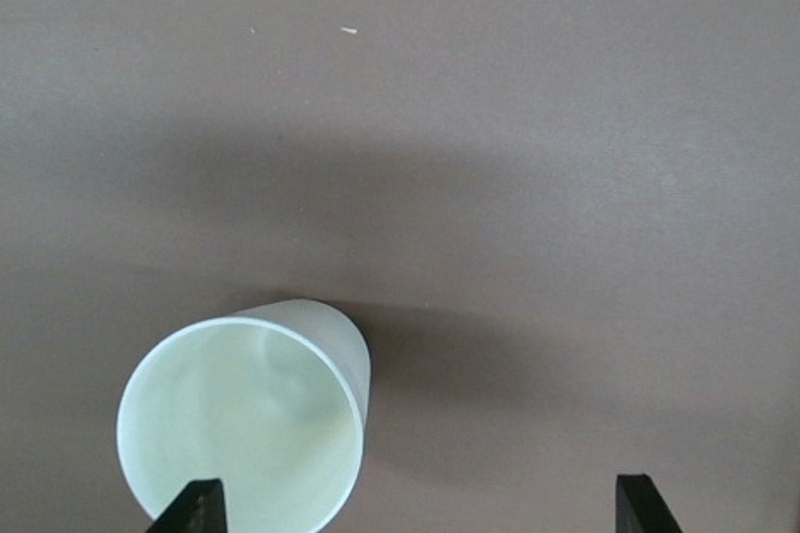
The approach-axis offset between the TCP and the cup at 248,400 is 109 millimetres.
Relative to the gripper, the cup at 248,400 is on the left.
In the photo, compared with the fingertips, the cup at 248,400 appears higher.
